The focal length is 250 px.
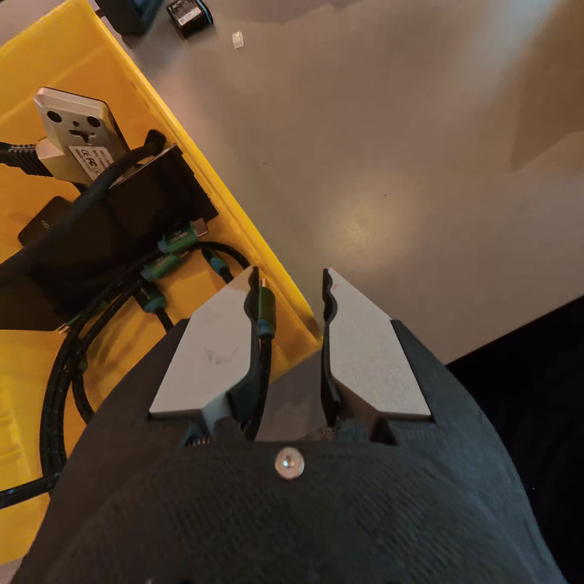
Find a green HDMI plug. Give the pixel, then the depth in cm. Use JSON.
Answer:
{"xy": [265, 305], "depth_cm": 12.9}

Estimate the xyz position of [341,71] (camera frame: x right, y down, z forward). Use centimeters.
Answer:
(5.0, -22.5, 25.0)

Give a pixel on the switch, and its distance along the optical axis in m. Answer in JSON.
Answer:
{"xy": [164, 196], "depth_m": 0.182}

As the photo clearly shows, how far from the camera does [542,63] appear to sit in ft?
0.70

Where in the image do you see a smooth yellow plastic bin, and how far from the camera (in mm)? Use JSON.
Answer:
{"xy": [95, 75], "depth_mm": 196}

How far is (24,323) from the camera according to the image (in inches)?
7.43

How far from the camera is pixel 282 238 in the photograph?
218 mm

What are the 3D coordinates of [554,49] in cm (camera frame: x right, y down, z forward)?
(23.1, -21.3, 21.6)

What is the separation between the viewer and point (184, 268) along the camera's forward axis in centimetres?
22.3

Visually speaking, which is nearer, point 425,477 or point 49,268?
point 425,477

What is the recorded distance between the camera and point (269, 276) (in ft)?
0.44

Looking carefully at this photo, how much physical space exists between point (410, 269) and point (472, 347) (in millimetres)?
70

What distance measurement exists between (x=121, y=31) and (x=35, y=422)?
448mm

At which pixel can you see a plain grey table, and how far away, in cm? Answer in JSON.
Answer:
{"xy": [379, 158], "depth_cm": 22.1}

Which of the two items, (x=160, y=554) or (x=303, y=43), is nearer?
(x=160, y=554)

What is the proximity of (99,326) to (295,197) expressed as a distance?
0.20 metres

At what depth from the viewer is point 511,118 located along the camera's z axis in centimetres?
20.8

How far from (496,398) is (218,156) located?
0.41 meters

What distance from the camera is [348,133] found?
0.23 meters

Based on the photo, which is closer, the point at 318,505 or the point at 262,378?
the point at 318,505

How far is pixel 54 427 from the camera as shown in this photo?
0.17m

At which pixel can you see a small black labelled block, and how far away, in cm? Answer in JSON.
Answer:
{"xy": [189, 15], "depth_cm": 29.1}
